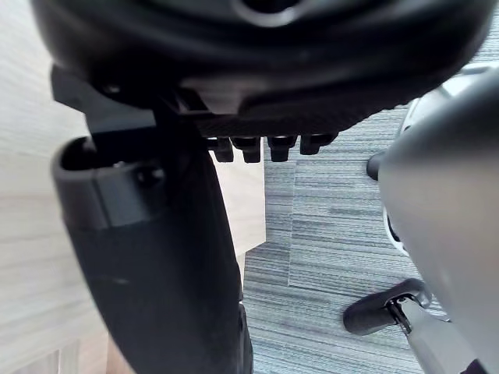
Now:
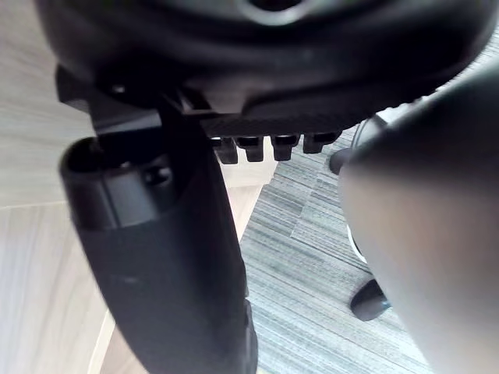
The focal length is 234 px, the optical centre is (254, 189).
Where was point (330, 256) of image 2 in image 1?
[335, 294]
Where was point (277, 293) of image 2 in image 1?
[297, 352]
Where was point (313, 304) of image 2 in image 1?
[337, 354]
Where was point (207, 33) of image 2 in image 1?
on the gripper
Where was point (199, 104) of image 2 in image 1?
on the gripper
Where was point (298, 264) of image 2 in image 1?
[306, 313]
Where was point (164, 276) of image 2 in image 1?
moved
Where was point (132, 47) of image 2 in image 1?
on the gripper
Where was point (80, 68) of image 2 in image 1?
on the gripper
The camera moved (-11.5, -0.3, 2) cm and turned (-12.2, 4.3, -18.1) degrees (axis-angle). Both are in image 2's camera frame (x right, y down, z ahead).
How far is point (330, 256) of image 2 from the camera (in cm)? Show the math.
In image 1: (335, 294)
Lens distortion: small
Corrected for the turn = (335, 294) rotated by (12.2, -4.3, 18.1) degrees = (285, 253)
Parallax in x = 285 − 330 = -45 px
Pixels from centre = 285 − 254 = 31 px
Depth = (focal length × move right − pixels from centre × move ahead) / parallax = (234 × (-11.5) − 31 × 2) / (-45) = (-2691 − 62) / (-45) = -2753 / (-45) = 61.2 cm
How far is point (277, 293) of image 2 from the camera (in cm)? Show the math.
In image 1: (297, 352)
Lens distortion: small
Corrected for the turn = (297, 352) rotated by (12.2, -4.3, 18.1) degrees = (236, 289)
Parallax in x = 236 − 277 = -41 px
Pixels from centre = 236 − 254 = -18 px
Depth = (focal length × move right − pixels from centre × move ahead) / parallax = (234 × (-11.5) − (-18) × 2) / (-41) = (-2691 − (-36)) / (-41) = -2655 / (-41) = 64.8 cm
